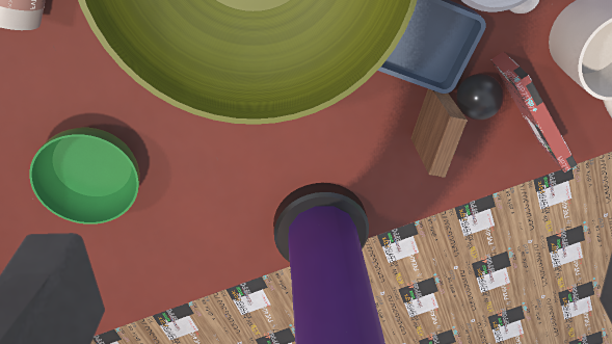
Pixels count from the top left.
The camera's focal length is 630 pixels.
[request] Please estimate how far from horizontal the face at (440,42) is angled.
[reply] ~0°.
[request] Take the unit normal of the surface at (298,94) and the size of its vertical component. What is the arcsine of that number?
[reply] ~18°.
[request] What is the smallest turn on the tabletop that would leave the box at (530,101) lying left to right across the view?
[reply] ~55°.
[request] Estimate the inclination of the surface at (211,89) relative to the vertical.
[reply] ~22°.
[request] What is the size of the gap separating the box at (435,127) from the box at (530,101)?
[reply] ~5 cm.
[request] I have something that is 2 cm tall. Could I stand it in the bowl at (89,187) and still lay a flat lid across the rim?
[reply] Yep.
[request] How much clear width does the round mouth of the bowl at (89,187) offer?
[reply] ~8 cm.
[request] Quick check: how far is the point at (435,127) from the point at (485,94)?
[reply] ~5 cm.
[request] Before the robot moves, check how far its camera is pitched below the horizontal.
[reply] ~60°.
